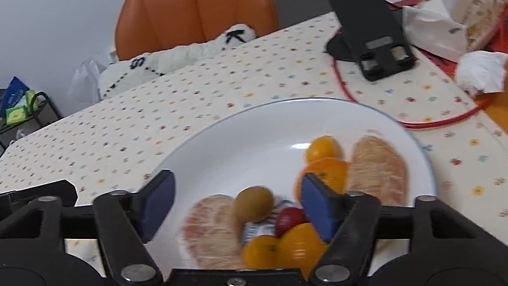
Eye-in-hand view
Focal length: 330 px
1. For the log: distance between the small red fruit at (290,218) and the crumpled tissue at (482,72)?
roughly 19.8 centimeters
2. What width must the gripper clear to close on the brownish-green kiwi at (254,204)?
roughly 2.9 centimeters
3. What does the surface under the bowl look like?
It is a table with a pale covering dotted with small colourful spots.
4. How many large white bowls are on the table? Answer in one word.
One
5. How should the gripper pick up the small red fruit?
Gently, so it doesn't get bruised.
